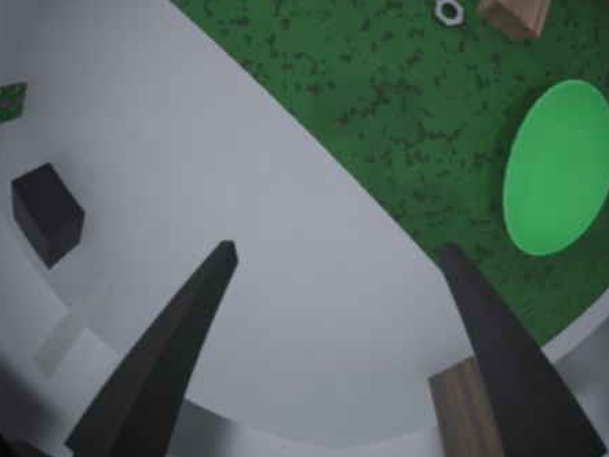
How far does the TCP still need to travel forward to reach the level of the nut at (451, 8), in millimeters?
84 mm.
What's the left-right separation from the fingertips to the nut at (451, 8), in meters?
Right 0.077 m.
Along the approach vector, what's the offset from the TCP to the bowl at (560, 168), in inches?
3.2 in.
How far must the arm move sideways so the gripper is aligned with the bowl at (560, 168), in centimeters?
Right 20.5 cm.
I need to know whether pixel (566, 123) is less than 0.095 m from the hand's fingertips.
No.
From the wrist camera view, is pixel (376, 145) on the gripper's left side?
No.
